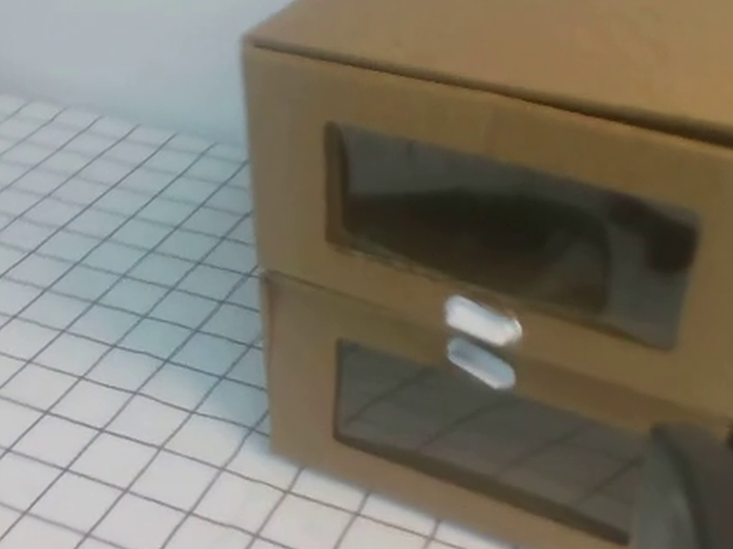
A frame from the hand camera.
(1) Is the spot at x=44, y=200 or the spot at x=380, y=326 the nearer one?
Solution: the spot at x=380, y=326
(2) Measure how far the spot at x=449, y=210 and the spot at x=18, y=463 are from each other.
Solution: 360mm
(3) Now find how far the spot at x=274, y=172 is from the spot at x=583, y=284.
Solution: 165mm
